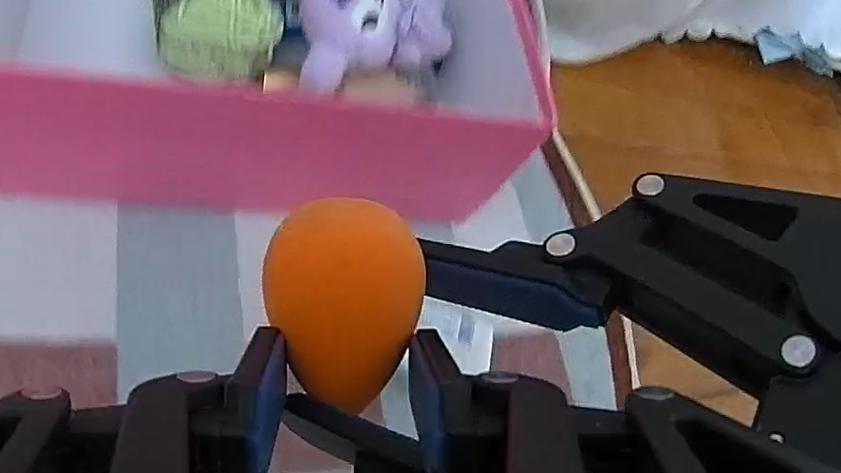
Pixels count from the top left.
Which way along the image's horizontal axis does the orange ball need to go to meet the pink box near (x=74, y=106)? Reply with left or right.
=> Left
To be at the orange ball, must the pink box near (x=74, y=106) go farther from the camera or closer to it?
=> Closer
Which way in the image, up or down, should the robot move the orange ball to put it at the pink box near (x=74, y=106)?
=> Up
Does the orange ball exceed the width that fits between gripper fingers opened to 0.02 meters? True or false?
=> True
